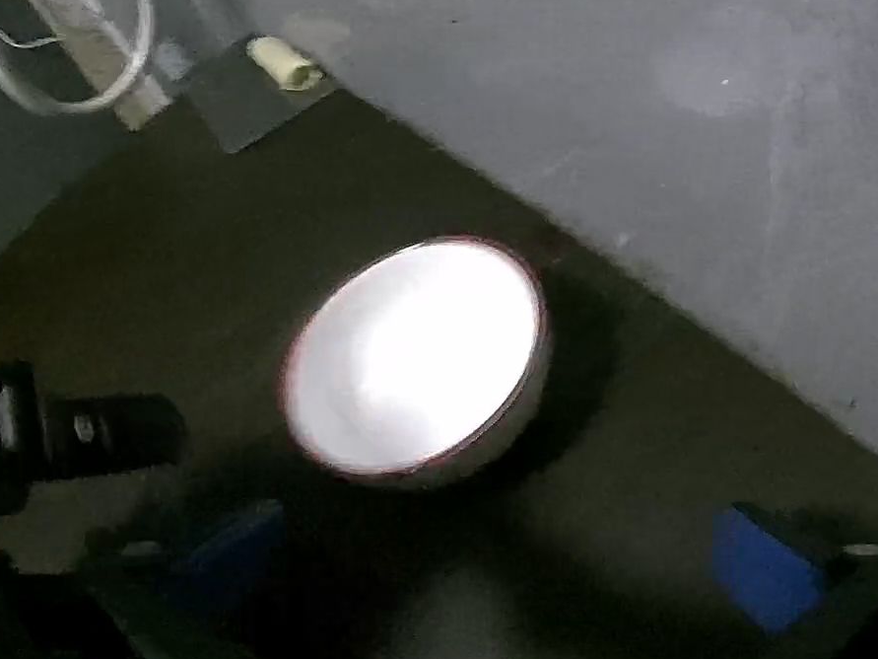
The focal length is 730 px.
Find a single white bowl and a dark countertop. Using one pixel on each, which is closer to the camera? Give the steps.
Single white bowl: pixel (416, 363), depth ≈ 22.2 cm
Dark countertop: pixel (177, 279), depth ≈ 35.8 cm
Compare the depths: 22.2 < 35.8
Closer to the camera: single white bowl
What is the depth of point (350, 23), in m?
0.317
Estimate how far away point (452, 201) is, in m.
0.310
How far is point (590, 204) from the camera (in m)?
0.243
